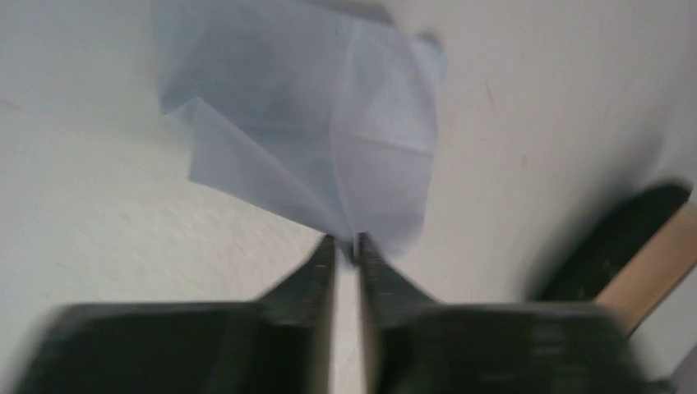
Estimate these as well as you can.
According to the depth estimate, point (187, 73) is 6 inches from the camera.
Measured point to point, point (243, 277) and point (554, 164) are 8 inches apart.
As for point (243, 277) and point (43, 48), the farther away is point (243, 277).
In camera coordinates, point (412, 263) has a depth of 9 inches.
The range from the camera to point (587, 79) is 9 inches.
